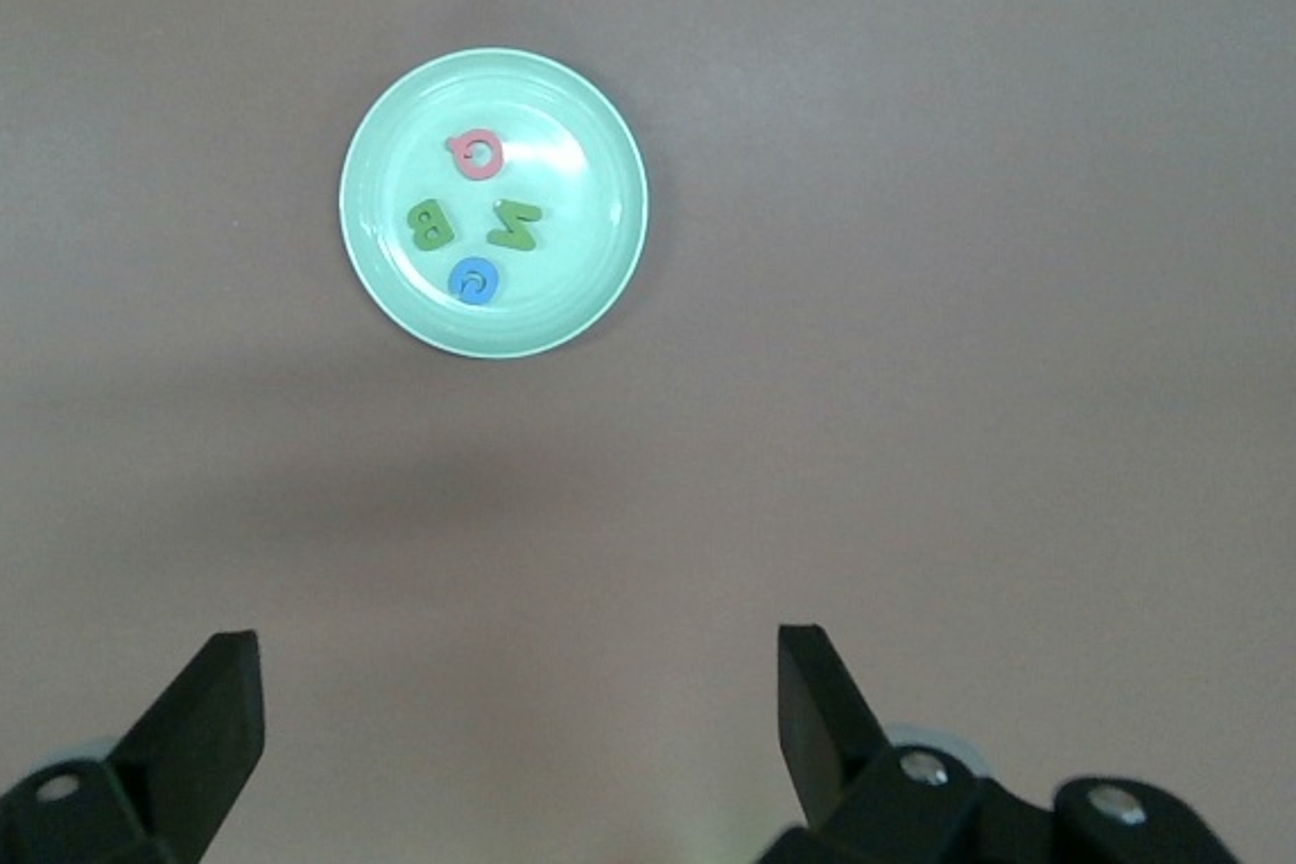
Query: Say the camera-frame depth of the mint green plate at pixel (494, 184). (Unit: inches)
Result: 22.9 in.
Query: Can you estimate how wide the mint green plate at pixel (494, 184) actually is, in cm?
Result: 19.7 cm.
